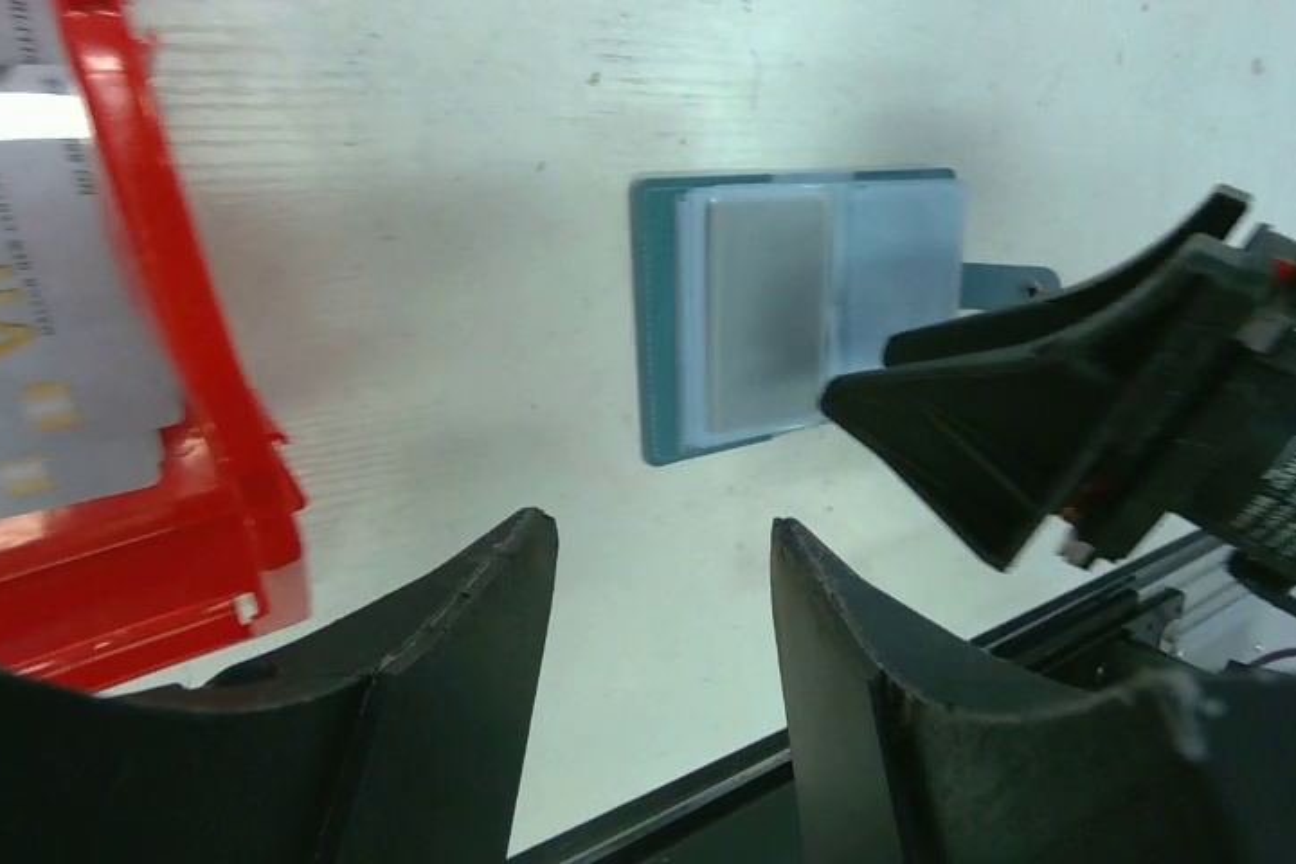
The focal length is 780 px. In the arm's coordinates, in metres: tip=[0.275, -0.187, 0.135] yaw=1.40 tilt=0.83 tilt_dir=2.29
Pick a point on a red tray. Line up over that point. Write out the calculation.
Red tray: pixel (87, 593)
Where the gripper would land: (450, 404)
Gap right in the image ≈ -0.100 m
Gap up in the image ≈ -0.031 m
Image right, in the arm's axes = (cos(yaw), sin(yaw)) = (cos(1.40), sin(1.40)) = (0.170, 0.985)
Image up, in the arm's axes = (-sin(yaw), cos(yaw)) = (-0.985, 0.170)
Move = gap right · image right + gap up · image up = -0.100 · (0.170, 0.985) + (-0.031) · (-0.985, 0.170) = (0.014, -0.104) m
Target = tip + move = (0.275, -0.187) + (0.014, -0.104) = (0.289, -0.291) m
Distance to move = √(0.014² + (-0.104)²) = 0.105 m
Lined up before moving (within 0.02 m)? 0.105 ≥ 0.02, so no
